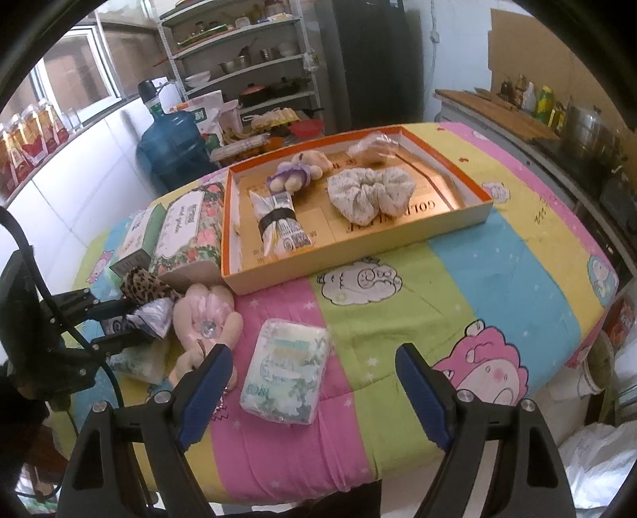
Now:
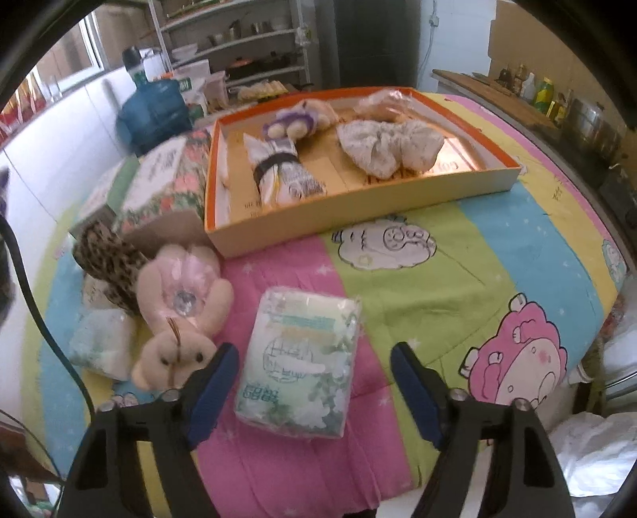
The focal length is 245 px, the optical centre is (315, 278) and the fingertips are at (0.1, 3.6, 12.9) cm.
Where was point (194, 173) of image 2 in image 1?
[212, 228]
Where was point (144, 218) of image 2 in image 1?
[175, 265]
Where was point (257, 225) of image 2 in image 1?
[260, 272]
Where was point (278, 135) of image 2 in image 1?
[278, 188]
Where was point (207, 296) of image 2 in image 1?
[224, 324]
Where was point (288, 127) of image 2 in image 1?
[286, 181]
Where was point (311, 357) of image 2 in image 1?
[292, 367]
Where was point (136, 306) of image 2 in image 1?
[172, 330]
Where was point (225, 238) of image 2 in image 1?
[237, 281]
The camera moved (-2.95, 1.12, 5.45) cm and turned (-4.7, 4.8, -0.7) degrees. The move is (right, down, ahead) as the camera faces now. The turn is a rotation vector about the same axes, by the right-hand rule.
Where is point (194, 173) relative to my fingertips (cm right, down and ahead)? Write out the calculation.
Same point in image 1: (212, 228)
Lens distortion: too large to triangulate
Estimated depth ≈ 16.1 cm
Right of the camera ≈ -9.4 cm
Down from the camera ≈ -8.2 cm
Offset = (right, down, depth) - fingertips = (-9.4, -8.2, 16.1) - (0.1, 3.6, 12.9) = (-9.5, -11.8, 3.2) cm
Between the fingers? no
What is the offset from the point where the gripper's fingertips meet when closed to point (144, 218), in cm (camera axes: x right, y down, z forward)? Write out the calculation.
Same point in image 1: (175, 265)
Lens distortion: too large to triangulate
Estimated depth ≈ 13.5 cm
Right of the camera ≈ -11.8 cm
Down from the camera ≈ -4.1 cm
Offset = (right, down, depth) - fingertips = (-11.8, -4.1, 13.5) - (0.1, 3.6, 12.9) = (-11.9, -7.7, 0.6) cm
Between the fingers? no
